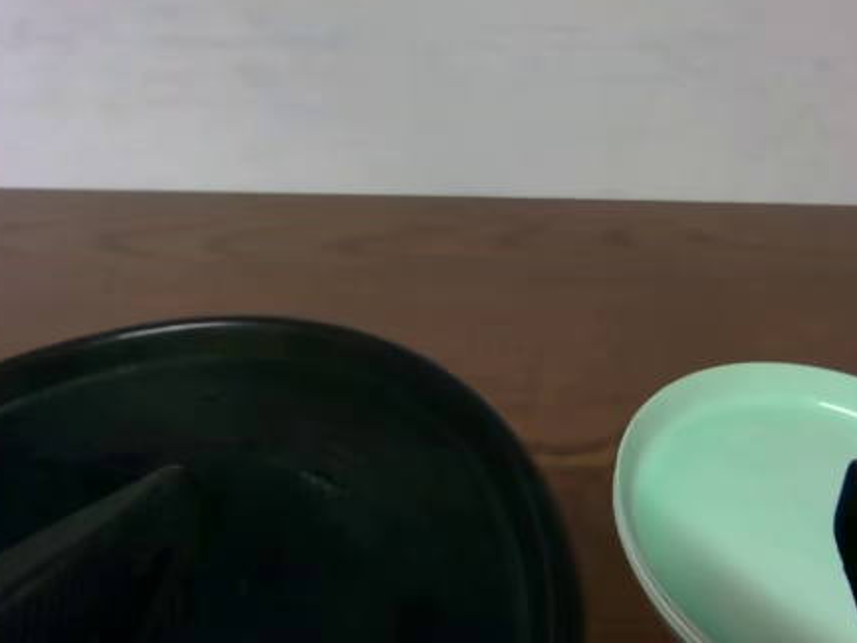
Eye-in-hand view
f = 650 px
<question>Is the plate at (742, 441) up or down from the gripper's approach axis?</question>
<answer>Down</answer>
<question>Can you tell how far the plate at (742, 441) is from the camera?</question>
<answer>32.6 cm</answer>
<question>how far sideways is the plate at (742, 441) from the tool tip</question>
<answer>Right: 11.9 cm</answer>
